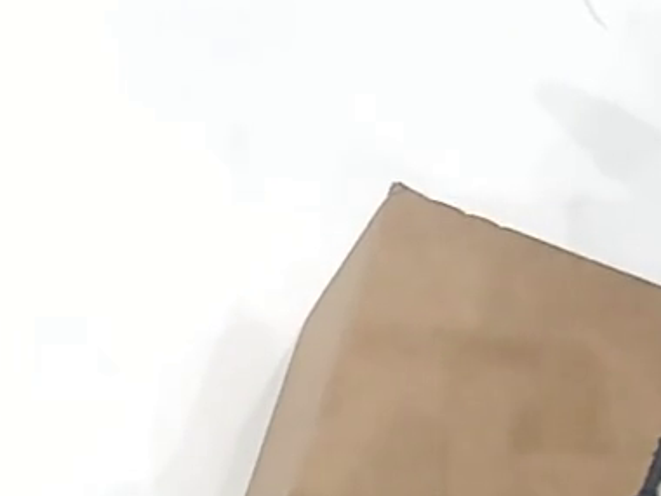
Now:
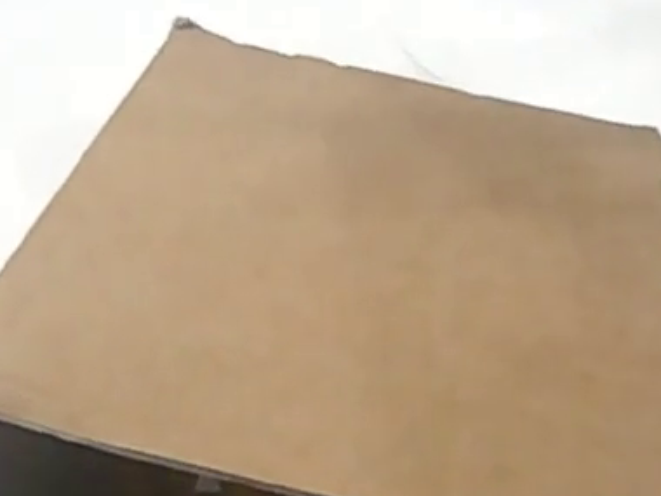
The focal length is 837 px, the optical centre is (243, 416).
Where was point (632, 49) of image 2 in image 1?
out of view
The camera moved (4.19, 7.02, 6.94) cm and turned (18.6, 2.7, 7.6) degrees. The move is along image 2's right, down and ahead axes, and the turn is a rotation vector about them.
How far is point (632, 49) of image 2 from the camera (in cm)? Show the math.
Same point in image 1: out of view, so can't triangulate
Depth ≈ 29.7 cm
